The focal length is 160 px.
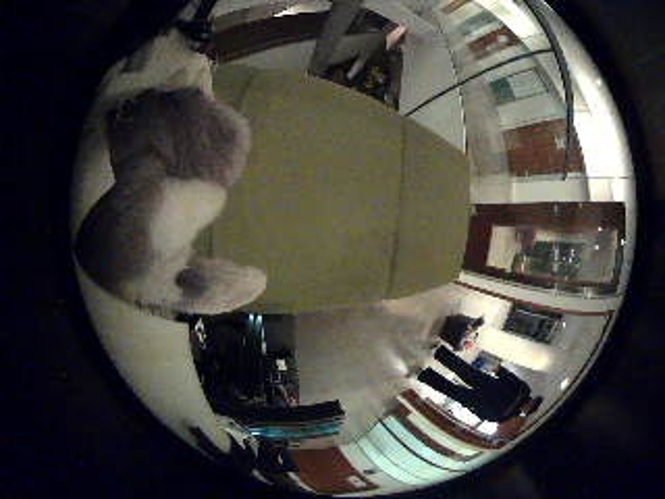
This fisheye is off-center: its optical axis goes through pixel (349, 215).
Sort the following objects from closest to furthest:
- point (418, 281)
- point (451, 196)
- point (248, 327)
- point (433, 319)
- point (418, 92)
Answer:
point (248, 327) < point (418, 281) < point (451, 196) < point (433, 319) < point (418, 92)

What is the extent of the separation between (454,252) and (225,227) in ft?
3.16

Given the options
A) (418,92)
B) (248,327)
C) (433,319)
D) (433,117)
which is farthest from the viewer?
(418,92)

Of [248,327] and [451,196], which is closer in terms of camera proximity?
[248,327]

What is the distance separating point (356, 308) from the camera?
1.03 m

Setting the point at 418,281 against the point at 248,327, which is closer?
the point at 248,327

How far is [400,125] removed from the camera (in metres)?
0.55

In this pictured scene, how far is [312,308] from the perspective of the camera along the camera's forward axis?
419mm

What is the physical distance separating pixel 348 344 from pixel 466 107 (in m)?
3.22

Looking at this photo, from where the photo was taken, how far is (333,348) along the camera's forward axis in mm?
944

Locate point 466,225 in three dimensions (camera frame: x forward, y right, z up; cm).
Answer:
(77.3, 66.3, -7.0)

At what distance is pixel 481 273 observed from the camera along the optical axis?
4.478 ft

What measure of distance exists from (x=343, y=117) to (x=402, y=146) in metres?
0.24

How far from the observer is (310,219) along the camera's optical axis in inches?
16.17

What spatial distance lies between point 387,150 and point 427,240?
396mm

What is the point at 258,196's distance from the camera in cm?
35.6

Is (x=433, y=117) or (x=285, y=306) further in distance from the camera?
(x=433, y=117)

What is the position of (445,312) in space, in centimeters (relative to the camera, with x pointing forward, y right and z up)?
(154.6, 117.3, -124.3)

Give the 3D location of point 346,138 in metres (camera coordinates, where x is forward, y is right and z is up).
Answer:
(0.451, -0.018, 0.231)

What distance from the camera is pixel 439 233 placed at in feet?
2.14

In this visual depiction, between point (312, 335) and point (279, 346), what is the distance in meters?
0.53

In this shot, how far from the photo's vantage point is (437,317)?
1470 mm

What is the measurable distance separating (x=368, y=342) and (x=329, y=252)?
118.4 centimetres
